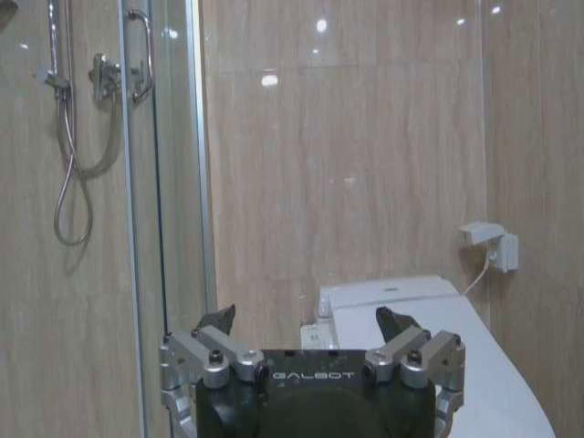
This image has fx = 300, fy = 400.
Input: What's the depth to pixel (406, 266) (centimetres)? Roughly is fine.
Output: 111 cm
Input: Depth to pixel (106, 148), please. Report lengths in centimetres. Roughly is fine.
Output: 105 cm
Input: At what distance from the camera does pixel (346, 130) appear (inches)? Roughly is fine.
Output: 43 in
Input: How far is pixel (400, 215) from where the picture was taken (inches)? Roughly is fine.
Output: 44 in
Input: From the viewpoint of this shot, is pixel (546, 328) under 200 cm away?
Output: Yes
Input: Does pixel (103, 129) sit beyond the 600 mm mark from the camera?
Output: Yes
